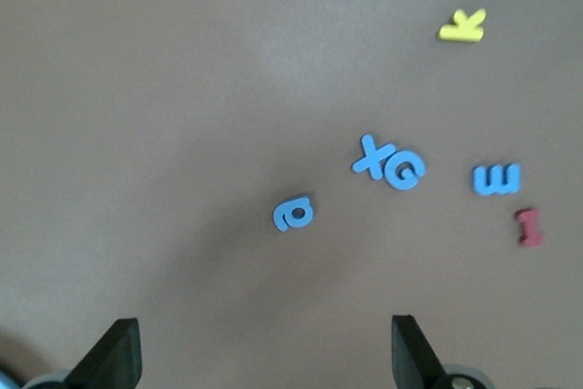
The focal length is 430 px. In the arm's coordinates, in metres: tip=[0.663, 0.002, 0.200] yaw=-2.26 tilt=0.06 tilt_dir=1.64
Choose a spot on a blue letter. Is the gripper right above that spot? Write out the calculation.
Blue letter: at (284, 218)
Going straight down, the gripper lands at: (289, 204)
Gap right in the picture ≈ -0.005 m
Gap up in the picture ≈ -0.013 m
Picture right, in the arm's axes = (cos(yaw), sin(yaw)) = (cos(-2.26), sin(-2.26)) = (-0.636, -0.772)
Picture up, in the arm's axes = (-sin(yaw), cos(yaw)) = (0.772, -0.636)
Move = gap right · picture right + gap up · picture up = -0.005 · (-0.636, -0.772) + (-0.013) · (0.772, -0.636) = (-0.007, 0.012) m
Goal = tip + move = (0.663, 0.002) + (-0.007, 0.012) = (0.656, 0.014) m
Distance to move = √((-0.007)² + 0.012²) = 0.014 m
Lined up (within 0.02 m)? 0.014 < 0.02, so yes
